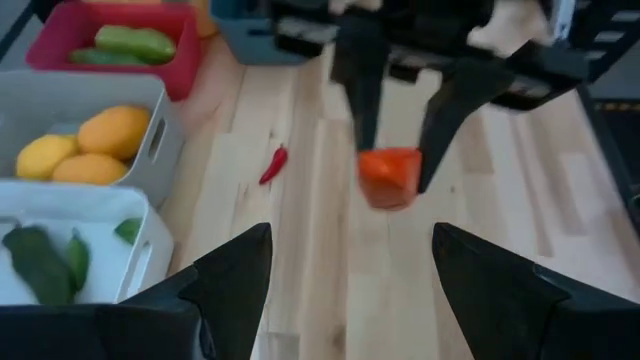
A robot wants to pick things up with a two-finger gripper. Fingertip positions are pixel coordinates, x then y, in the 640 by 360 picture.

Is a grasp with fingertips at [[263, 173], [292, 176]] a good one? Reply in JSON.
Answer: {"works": false, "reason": "slips"}

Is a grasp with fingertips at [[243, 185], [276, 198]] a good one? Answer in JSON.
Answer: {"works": false, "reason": "misses"}

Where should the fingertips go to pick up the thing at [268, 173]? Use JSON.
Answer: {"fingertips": [[261, 158], [292, 171]]}

